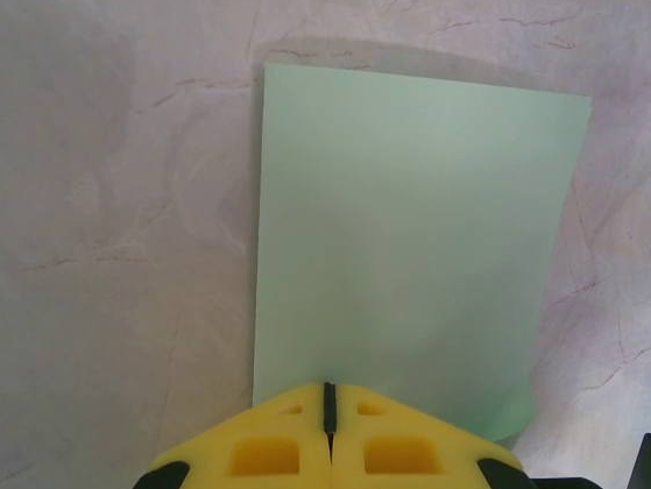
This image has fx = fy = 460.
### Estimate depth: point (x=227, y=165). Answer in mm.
76 mm

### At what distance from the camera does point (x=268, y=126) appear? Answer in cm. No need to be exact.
8 cm

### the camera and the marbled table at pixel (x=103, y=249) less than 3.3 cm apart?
no

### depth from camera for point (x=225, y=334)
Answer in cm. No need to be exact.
8 cm

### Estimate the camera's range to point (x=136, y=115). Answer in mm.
67 mm

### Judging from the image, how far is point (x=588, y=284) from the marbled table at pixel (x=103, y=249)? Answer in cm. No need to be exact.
15 cm

